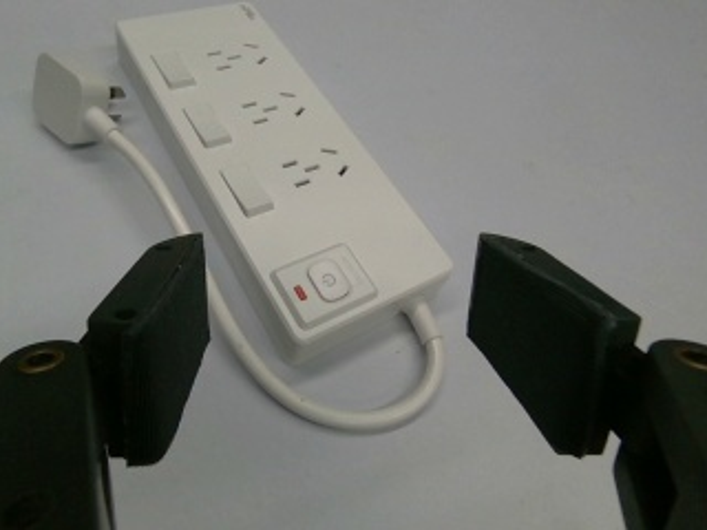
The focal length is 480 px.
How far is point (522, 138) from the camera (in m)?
0.312
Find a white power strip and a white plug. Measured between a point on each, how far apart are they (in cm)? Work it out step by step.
White power strip: pixel (336, 257), depth: about 20.7 cm
White plug: pixel (74, 93), depth: about 22.4 cm
Difference across the image: about 14.5 cm
Depth difference = 22.4 - 20.7 = 1.7 cm
Total distance = sqrt(difference across the image^2 + depth difference^2) = sqrt(14.5^2 + 1.7^2) = 14.6 cm
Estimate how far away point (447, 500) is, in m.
0.188
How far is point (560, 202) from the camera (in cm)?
28.7
